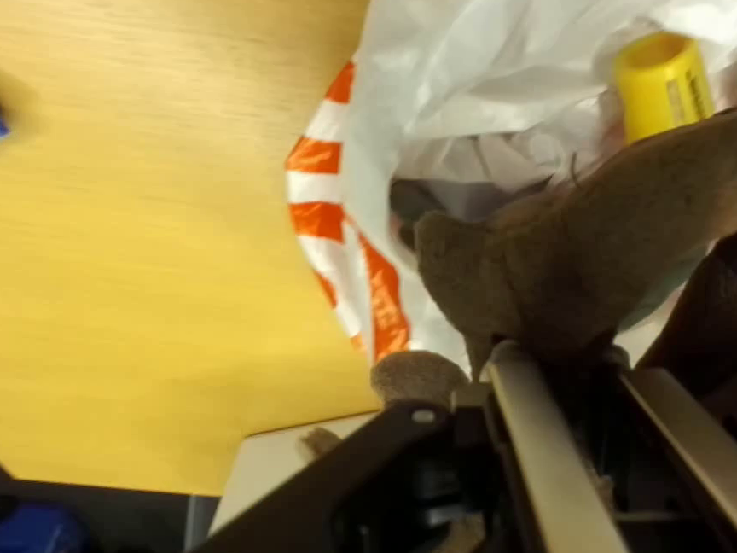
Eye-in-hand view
Straight-line distance, the yellow container at (658, 83) to the point at (419, 429): 23.1cm.
When the point at (419, 429) and the yellow container at (658, 83) are compared by camera distance, the farther is the yellow container at (658, 83).
A straight line from the point at (333, 13) to the point at (633, 43) would be 14.4cm long.
When the point at (633, 43) and the point at (676, 217) are compared by camera distance, the farther is the point at (633, 43).
Of the point at (710, 216) and the point at (416, 32), the camera is closer to the point at (710, 216).
